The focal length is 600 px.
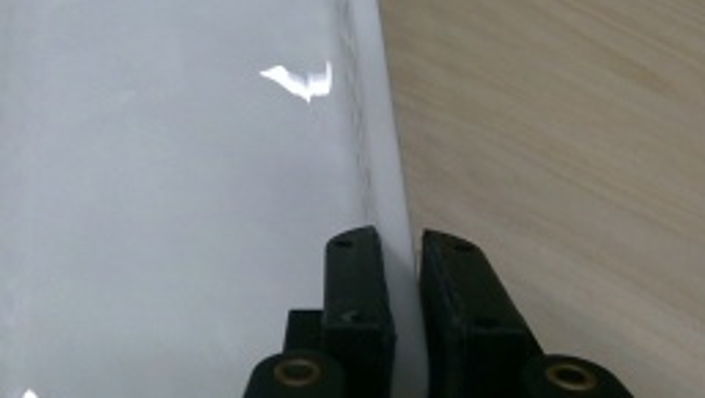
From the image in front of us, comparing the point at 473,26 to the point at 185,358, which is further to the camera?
the point at 473,26

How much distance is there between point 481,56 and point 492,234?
0.068m

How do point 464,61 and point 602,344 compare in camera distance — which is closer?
point 602,344

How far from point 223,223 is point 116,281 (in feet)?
0.127

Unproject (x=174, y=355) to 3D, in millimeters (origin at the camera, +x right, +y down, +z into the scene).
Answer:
(-54, 48, 178)

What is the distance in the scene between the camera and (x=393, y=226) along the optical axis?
4.02 inches

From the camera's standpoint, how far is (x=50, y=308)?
186 mm

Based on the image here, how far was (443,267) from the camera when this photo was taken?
8.9 cm

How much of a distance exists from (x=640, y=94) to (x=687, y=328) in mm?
81

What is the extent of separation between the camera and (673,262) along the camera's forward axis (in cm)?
18.5

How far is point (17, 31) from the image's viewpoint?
0.229 metres

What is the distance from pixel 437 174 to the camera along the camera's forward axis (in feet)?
0.655

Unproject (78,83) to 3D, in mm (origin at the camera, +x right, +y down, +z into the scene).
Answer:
(-101, -42, 218)

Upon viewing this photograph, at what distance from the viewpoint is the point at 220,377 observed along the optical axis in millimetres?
174

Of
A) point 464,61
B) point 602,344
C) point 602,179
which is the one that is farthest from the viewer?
point 464,61

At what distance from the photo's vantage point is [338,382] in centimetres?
6.6

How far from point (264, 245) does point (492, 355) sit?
0.126 m

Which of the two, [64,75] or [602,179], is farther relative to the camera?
[64,75]

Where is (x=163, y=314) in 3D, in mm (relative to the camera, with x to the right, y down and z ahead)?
(-59, 36, 183)

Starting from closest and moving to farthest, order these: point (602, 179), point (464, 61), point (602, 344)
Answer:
point (602, 344) < point (602, 179) < point (464, 61)

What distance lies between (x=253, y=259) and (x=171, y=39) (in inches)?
3.65

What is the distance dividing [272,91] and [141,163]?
5.2 cm

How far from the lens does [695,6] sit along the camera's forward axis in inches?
8.82
